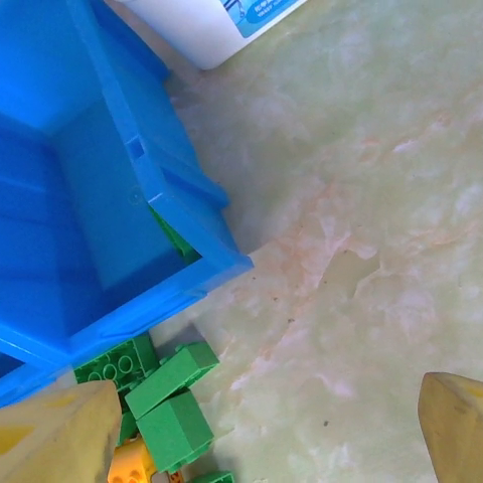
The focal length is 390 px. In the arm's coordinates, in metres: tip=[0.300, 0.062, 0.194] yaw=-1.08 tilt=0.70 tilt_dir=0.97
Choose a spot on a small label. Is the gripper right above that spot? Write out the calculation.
Small label: pixel (251, 15)
Spot straight below the gripper: (368, 339)
Error right in the picture ≈ -0.062 m
Error up in the picture ≈ 0.236 m
Picture right, in the arm's axes = (cos(yaw), sin(yaw)) = (cos(-1.08), sin(-1.08)) = (0.471, -0.882)
Picture up, in the arm's axes = (-sin(yaw), cos(yaw)) = (0.882, 0.471)
Move = error right · picture right + error up · picture up = -0.062 · (0.471, -0.882) + 0.236 · (0.882, 0.471) = (0.179, 0.166) m
Goal = tip + move = (0.300, 0.062) + (0.179, 0.166) = (0.479, 0.228) m
Distance to move = √(0.179² + 0.166²) = 0.244 m
Lined up (within 0.02 m)? 0.244 ≥ 0.02, so no
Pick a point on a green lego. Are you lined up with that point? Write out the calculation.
Green lego: pixel (176, 433)
Spot straight below the gripper: (368, 339)
Error right in the picture ≈ -0.126 m
Error up in the picture ≈ -0.061 m
Picture right, in the arm's axes = (cos(yaw), sin(yaw)) = (cos(-1.08), sin(-1.08)) = (0.471, -0.882)
Picture up, in the arm's axes = (-sin(yaw), cos(yaw)) = (0.882, 0.471)
Move = error right · picture right + error up · picture up = -0.126 · (0.471, -0.882) + (-0.061) · (0.882, 0.471) = (-0.113, 0.082) m
Goal = tip + move = (0.300, 0.062) + (-0.113, 0.082) = (0.187, 0.144) m
Distance to move = √((-0.113)² + 0.082²) = 0.140 m
Lined up (within 0.02 m)? 0.140 ≥ 0.02, so no
